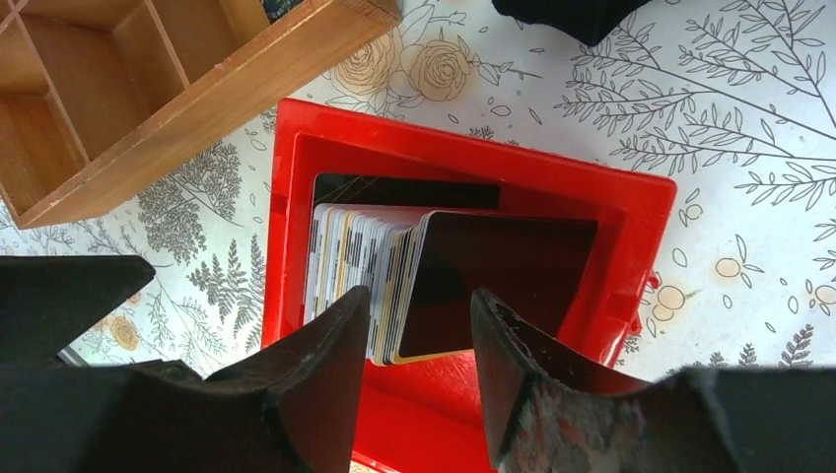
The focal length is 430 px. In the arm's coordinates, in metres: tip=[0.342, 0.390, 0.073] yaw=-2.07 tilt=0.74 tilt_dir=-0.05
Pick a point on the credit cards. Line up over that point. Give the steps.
Credit cards: pixel (375, 267)
Where the gripper would land: (419, 293)
Offset right in the picture: about -0.015 m
Offset up in the picture: about 0.009 m
Picture right, in the arm's axes = (cos(yaw), sin(yaw)) = (cos(-2.07), sin(-2.07)) = (-0.479, -0.878)
Picture up, in the arm's axes = (-sin(yaw), cos(yaw)) = (0.878, -0.479)
Move = offset right * picture right + offset up * picture up = -0.015 * (-0.479, -0.878) + 0.009 * (0.878, -0.479) = (0.015, 0.009) m
Target = tip + move = (0.342, 0.390) + (0.015, 0.009) = (0.357, 0.399) m
Length of the move = sqrt(0.015^2 + 0.009^2) = 0.017 m
Lined up before the move (within 0.02 m)? 0.017 < 0.02, so yes
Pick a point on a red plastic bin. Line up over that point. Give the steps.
Red plastic bin: pixel (631, 211)
Where the gripper would land: (419, 293)
Offset right in the picture: about 0.062 m
Offset up in the picture: about 0.034 m
Picture right, in the arm's axes = (cos(yaw), sin(yaw)) = (cos(-2.07), sin(-2.07)) = (-0.479, -0.878)
Picture up, in the arm's axes = (-sin(yaw), cos(yaw)) = (0.878, -0.479)
Move = offset right * picture right + offset up * picture up = 0.062 * (-0.479, -0.878) + 0.034 * (0.878, -0.479) = (0.000, -0.071) m
Target = tip + move = (0.342, 0.390) + (0.000, -0.071) = (0.342, 0.319) m
Length of the move = sqrt(0.000^2 + (-0.071)^2) = 0.071 m
Lined up before the move (within 0.02 m)? 0.071 >= 0.02, so no
